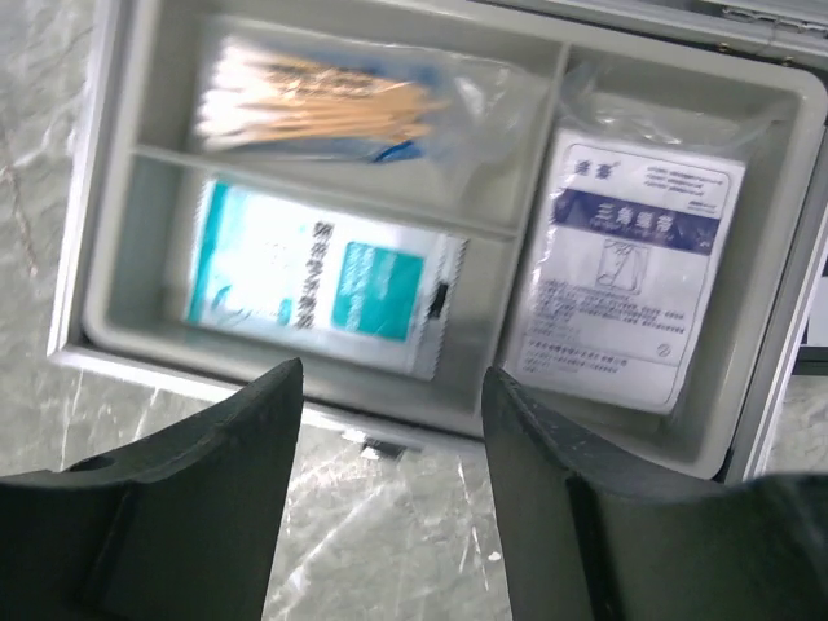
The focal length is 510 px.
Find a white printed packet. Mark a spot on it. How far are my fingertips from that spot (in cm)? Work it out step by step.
Where the fingertips would meet: pixel (392, 374), depth: about 14.9 cm
White printed packet: pixel (637, 214), depth: about 17.7 cm
Ahead = object depth - fingertip depth = 17.7 - 14.9 = 2.8 cm
Right of the fingertips: about 8.5 cm
Down from the fingertips: about -5.3 cm
Distance = sqrt(ahead^2 + right^2 + down^2) = sqrt(2.8^2 + 8.5^2 + (-5.3)^2) = 10.4 cm
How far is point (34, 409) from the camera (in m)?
0.311
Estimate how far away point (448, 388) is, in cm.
19.9
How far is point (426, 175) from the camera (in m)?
0.194
